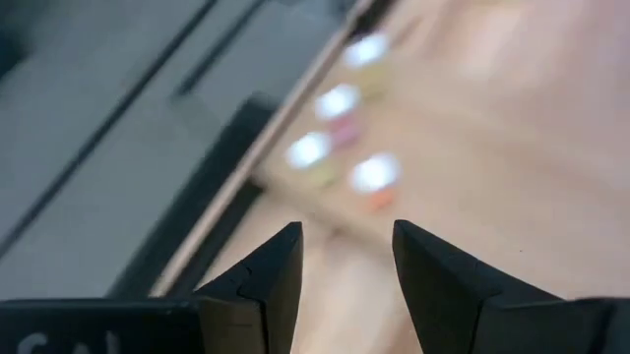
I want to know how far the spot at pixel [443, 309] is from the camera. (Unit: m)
0.07
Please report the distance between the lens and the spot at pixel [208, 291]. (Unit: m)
0.06
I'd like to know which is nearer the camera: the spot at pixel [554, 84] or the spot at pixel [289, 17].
spot at pixel [554, 84]
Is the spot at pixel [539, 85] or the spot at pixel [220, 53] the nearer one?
spot at pixel [539, 85]
